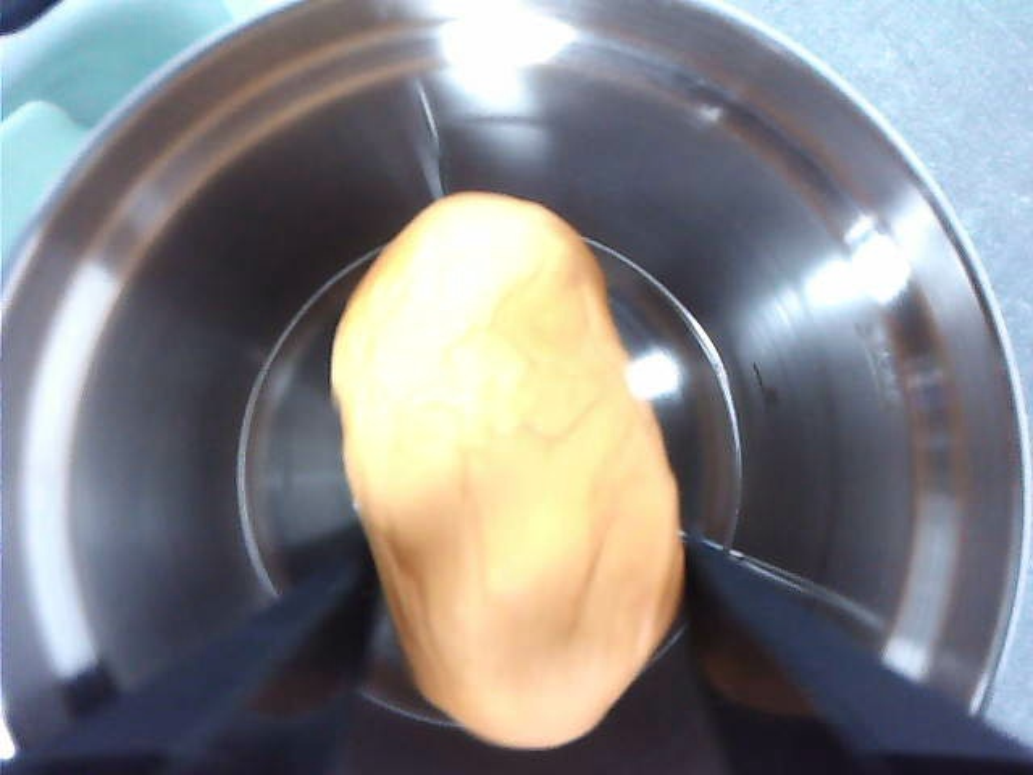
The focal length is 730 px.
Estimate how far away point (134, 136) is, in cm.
10.5
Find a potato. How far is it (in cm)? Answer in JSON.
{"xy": [509, 469], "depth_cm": 9.3}
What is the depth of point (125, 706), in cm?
7.5
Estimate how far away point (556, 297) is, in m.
0.101
